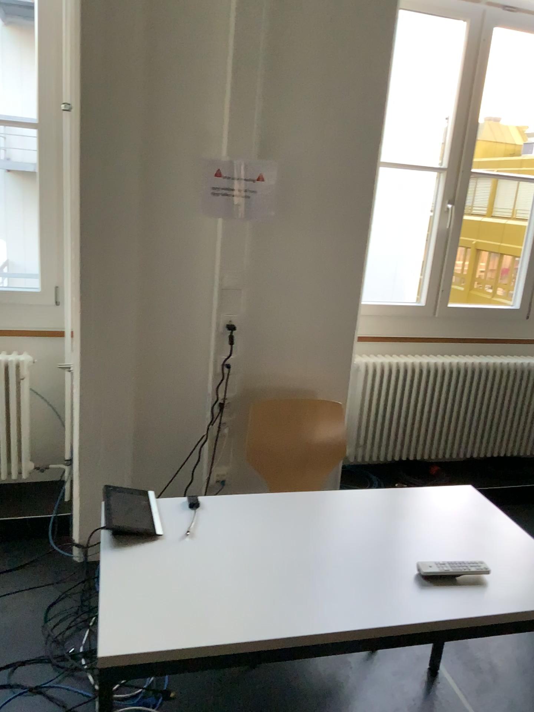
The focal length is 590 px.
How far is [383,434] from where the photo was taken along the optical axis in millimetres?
3318

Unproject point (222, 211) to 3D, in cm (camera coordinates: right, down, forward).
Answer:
(-17, -54, 232)

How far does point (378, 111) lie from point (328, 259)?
2.04ft

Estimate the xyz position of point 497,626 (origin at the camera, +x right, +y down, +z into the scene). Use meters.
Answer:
(0.54, 0.65, 1.38)

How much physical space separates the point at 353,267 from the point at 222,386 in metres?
0.76

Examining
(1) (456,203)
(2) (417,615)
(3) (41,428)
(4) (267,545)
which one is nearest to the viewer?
(2) (417,615)

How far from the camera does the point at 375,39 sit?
2.32 meters

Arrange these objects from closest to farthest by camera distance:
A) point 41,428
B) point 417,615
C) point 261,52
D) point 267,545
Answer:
point 417,615
point 267,545
point 261,52
point 41,428

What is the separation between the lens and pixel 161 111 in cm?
219

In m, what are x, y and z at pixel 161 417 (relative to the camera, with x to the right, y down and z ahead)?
(-0.45, 0.30, 2.53)

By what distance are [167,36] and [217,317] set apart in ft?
3.45

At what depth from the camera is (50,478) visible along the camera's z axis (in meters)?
2.92

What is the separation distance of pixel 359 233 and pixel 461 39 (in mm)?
1322

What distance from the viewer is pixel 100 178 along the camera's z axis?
2184 mm

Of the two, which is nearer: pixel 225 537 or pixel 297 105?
pixel 225 537

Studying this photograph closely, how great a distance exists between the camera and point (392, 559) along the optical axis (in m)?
1.52

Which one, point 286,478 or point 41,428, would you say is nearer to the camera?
point 286,478

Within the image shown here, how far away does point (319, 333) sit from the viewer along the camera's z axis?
103 inches

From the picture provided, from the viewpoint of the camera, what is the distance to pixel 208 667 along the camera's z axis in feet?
5.52

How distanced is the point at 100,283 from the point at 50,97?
90 centimetres

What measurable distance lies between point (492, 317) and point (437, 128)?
1130 mm

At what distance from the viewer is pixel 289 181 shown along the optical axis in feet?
7.89

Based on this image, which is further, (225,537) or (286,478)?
(286,478)
